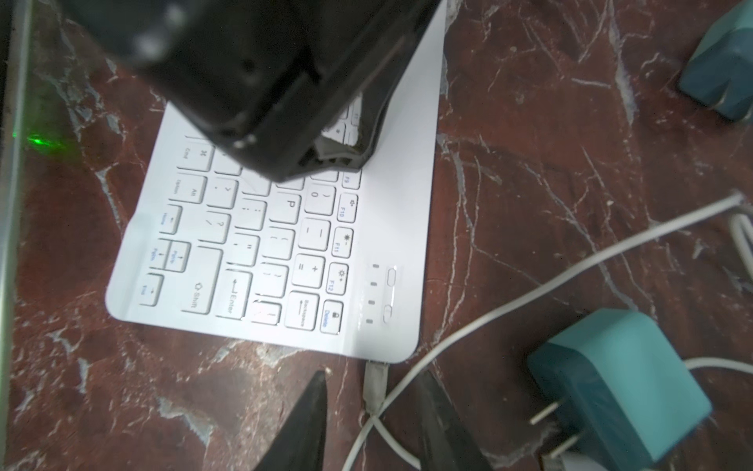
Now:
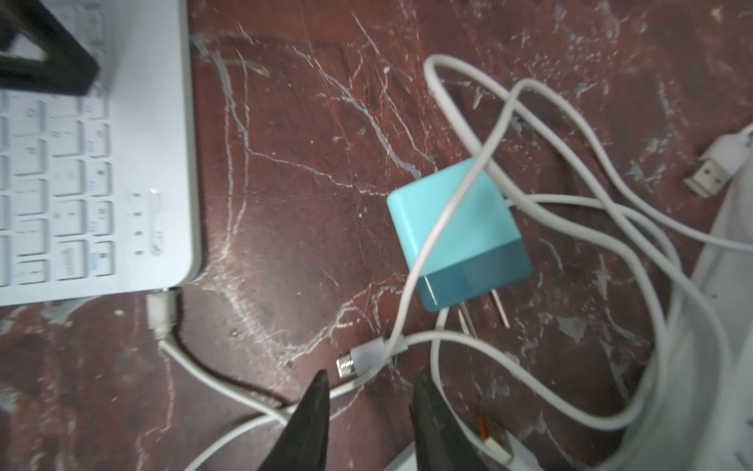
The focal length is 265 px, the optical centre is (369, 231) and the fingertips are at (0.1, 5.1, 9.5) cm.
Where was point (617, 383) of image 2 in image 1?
out of view
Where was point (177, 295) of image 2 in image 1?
[387, 369]
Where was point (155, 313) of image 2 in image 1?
[374, 385]
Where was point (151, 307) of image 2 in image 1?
[370, 378]
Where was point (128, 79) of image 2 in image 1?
[383, 160]
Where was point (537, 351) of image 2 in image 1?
out of view
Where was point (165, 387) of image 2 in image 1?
[359, 462]
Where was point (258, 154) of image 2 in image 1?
[481, 252]
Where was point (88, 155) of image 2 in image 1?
[336, 218]
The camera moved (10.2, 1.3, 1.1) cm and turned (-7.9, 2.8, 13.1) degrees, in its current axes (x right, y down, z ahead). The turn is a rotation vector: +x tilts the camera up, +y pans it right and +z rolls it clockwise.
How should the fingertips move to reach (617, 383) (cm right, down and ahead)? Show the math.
Match in image 1: out of view, so can't triangulate
Estimated depth ≈ 12.1 cm
Right of the camera ≈ 11.4 cm
Down from the camera ≈ 6.5 cm
From the fingertips = (right, down, depth) − fingertips = (11.4, 6.5, 12.1) − (0.1, 5.1, 9.5) = (11.3, 1.4, 2.6) cm
Between the fingers? no
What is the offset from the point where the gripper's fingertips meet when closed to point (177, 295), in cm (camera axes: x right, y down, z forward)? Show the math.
Match in image 1: (387, 369)
Lens distortion: small
Without the rotation = (387, 369) rotated by (7.9, -2.8, -13.1) degrees = (398, 320)
Shift in x = 398 − 177 = 221 px
Pixels from centre = 398 − 369 = 29 px
Depth = (focal length × move right − pixels from centre × move ahead) / shift = (265 × 10.2 − 29 × 1.1) / 221 = (2703 − 31.9) / 221 = 2671.1 / 221 = 12.1 cm
Right of the camera ≈ -8.8 cm
Down from the camera ≈ 2.7 cm
From the fingertips = (right, down, depth) − fingertips = (-8.8, 2.7, 12.1) − (0.1, 5.1, 9.5) = (-8.9, -2.4, 2.6) cm
Between the fingers? no
